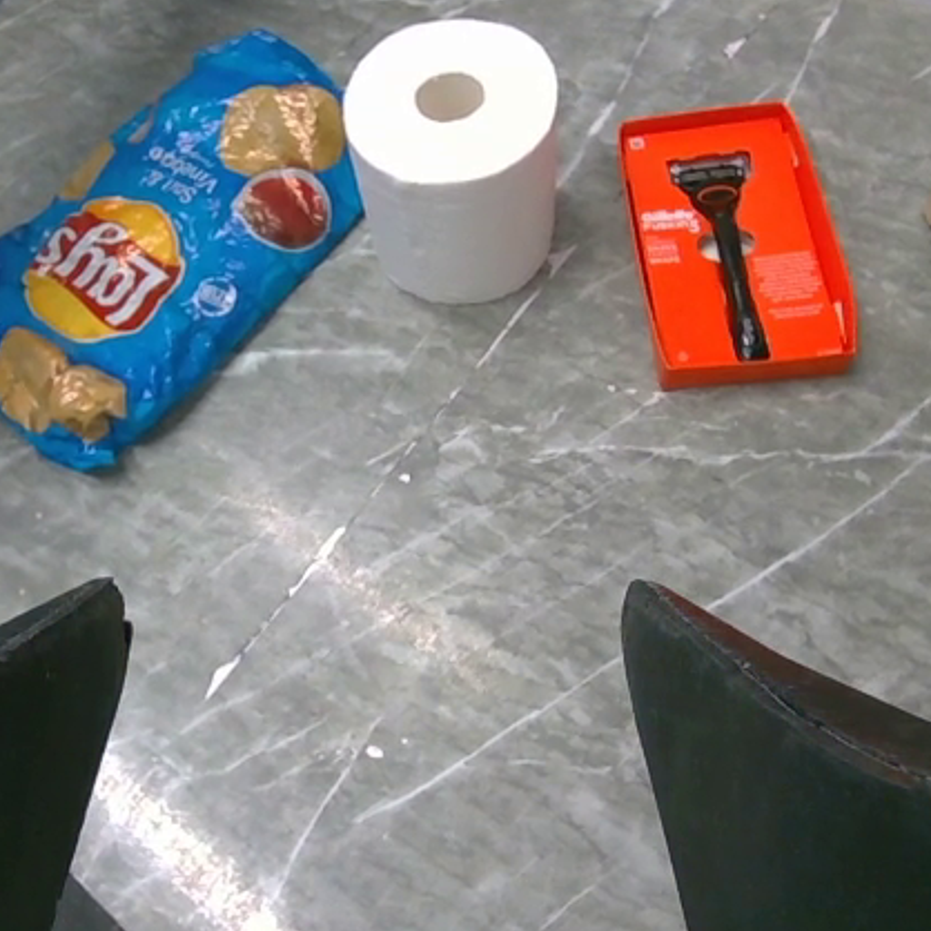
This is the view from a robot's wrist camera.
Is the orange box at 798,277 positioned less than 0.17 m from the arm's fingertips? True or false?
Answer:
False
Do I correct left or right to get aligned with the blue chip bag at 96,315?
Answer:
Left
The white paper-towel roll at 453,103 — left of the gripper or not? True or false?
Answer:
False
Say the depth of the white paper-towel roll at 453,103. Give it in m.
Answer:
0.448 m
